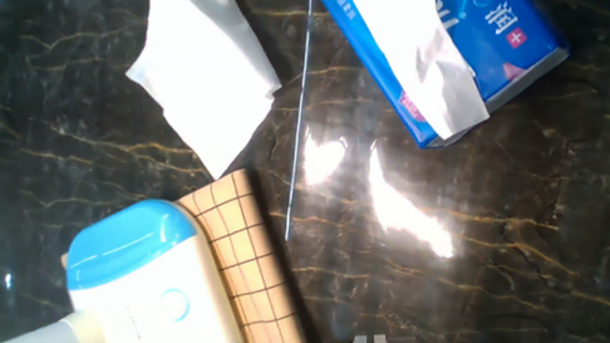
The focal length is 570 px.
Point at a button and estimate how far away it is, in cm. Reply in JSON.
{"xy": [172, 298], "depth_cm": 43.4}
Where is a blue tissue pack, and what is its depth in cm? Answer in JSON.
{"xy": [507, 40], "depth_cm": 29.4}
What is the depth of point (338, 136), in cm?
39.3
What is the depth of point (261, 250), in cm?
41.2
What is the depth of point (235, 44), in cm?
39.7
